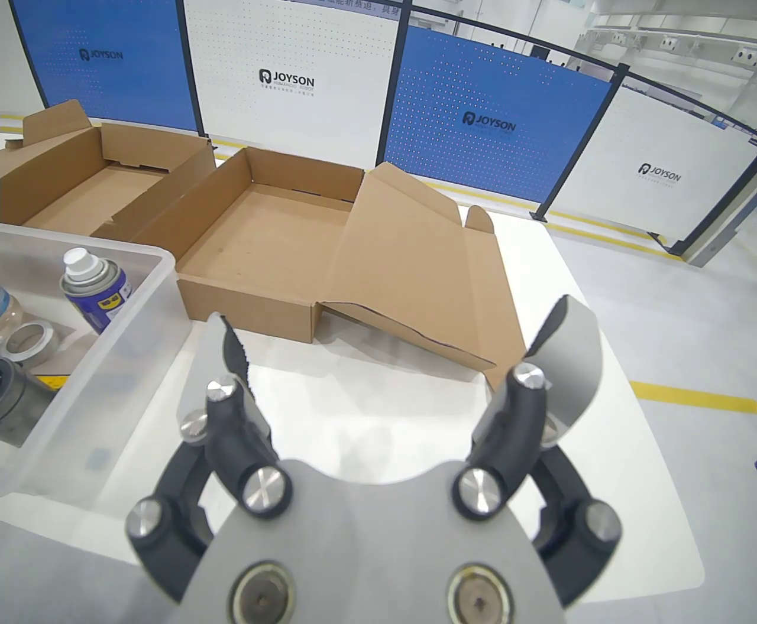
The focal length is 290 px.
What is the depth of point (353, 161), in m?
2.265
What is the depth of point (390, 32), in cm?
166.8
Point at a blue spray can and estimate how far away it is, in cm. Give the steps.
Location: (96, 285)
Endpoints: (72, 302), (116, 264)
Size in the image = sqrt((116 - 72)^2 + (302 - 264)^2) = 58 px
Physical size: about 4.3 cm
Distance from the camera = focal length * physical size / size in the image = 290 * 4.3 / 58 = 21.5 cm
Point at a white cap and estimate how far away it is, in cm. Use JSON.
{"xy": [83, 265], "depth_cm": 20.0}
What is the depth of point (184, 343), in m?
0.292
